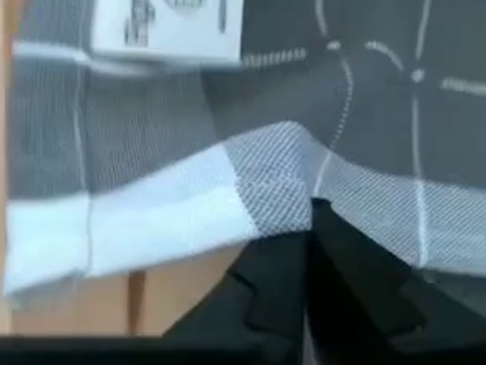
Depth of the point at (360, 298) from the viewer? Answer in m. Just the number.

0.070

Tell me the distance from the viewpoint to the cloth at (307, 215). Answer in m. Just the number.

0.098

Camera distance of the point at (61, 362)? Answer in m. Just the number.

0.035

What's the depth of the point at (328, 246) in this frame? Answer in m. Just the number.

0.086

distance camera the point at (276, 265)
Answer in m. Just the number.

0.078

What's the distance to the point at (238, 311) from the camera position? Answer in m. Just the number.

0.065

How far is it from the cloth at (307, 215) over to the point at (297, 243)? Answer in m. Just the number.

0.011

